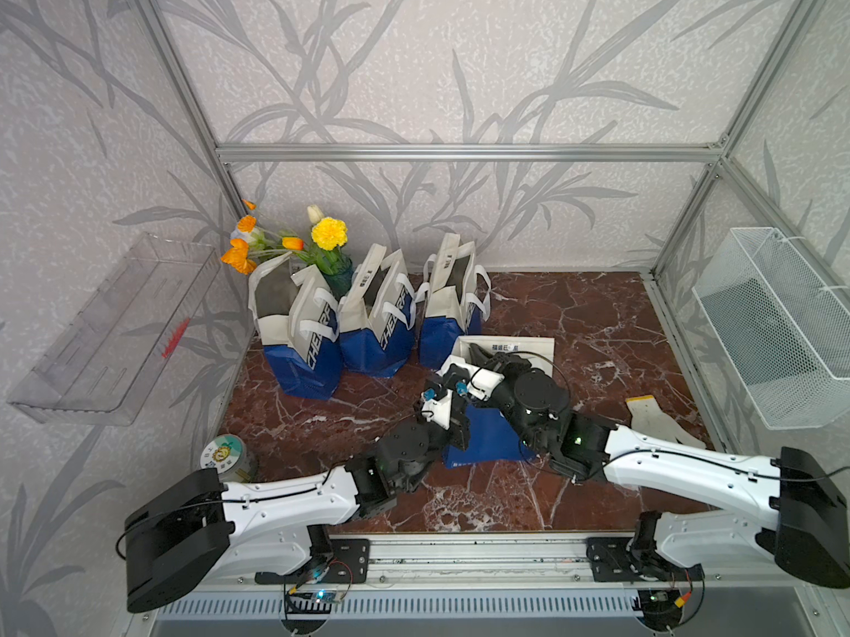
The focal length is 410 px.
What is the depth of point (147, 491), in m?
0.775
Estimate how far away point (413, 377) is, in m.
1.002
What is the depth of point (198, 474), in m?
0.458
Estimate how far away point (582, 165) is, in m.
1.018
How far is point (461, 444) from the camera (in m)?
0.671
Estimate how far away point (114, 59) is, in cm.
69.8
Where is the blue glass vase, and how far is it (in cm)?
(338, 268), 99.6 cm
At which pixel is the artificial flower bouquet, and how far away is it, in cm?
(250, 245), 92.8 cm
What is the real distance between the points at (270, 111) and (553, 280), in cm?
84.4
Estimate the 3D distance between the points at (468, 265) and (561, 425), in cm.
43.6
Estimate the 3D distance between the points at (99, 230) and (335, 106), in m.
0.510
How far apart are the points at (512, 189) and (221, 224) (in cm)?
74.9
